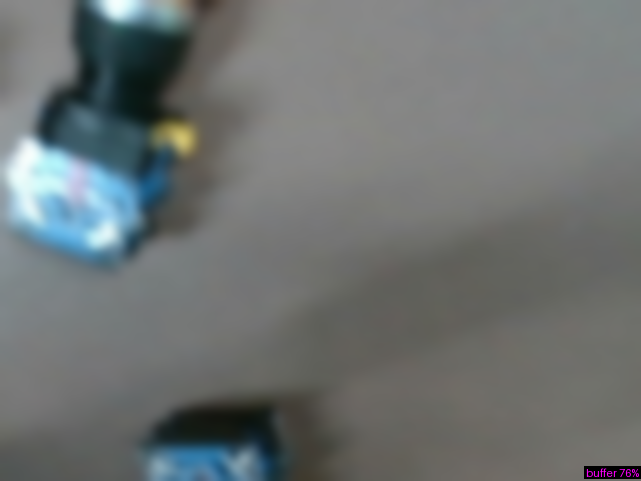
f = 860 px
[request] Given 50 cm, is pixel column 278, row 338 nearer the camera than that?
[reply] Yep
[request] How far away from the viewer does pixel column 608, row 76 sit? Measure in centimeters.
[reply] ~21.4 cm
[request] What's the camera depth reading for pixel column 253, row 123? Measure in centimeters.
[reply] ~22.7 cm
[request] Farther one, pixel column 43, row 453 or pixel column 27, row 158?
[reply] Pixel column 43, row 453
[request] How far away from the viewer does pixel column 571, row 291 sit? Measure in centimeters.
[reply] ~22.5 cm
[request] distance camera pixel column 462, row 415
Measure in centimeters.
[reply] ~23.7 cm
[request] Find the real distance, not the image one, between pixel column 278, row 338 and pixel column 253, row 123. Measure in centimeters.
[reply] ~5.9 cm
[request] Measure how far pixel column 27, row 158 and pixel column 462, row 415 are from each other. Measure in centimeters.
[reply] ~13.3 cm
